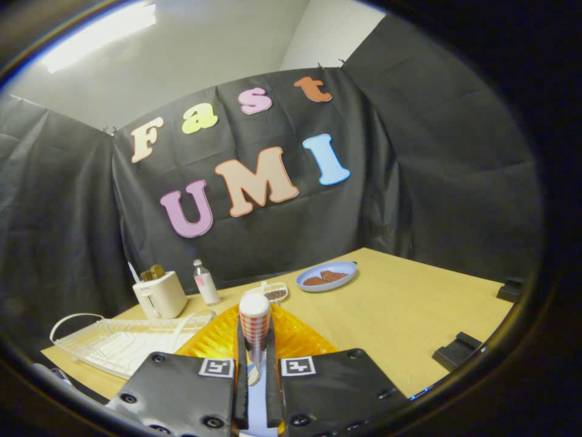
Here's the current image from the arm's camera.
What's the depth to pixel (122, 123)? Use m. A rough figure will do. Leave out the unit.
0.92
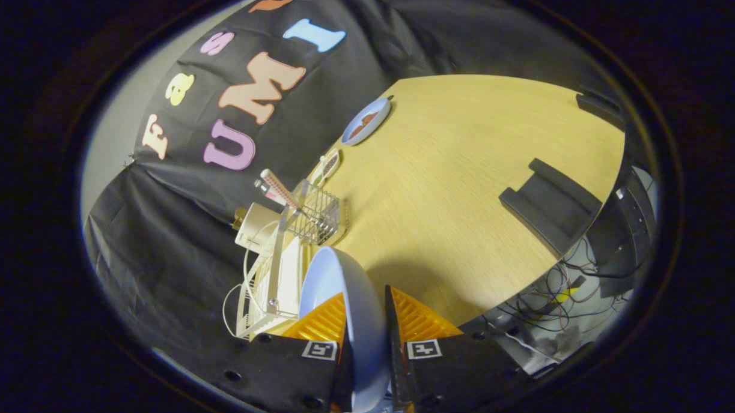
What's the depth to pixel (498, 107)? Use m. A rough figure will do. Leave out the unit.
0.19
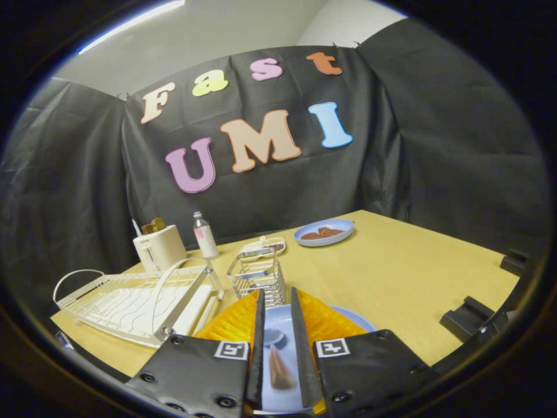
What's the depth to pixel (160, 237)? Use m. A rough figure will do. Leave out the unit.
0.53
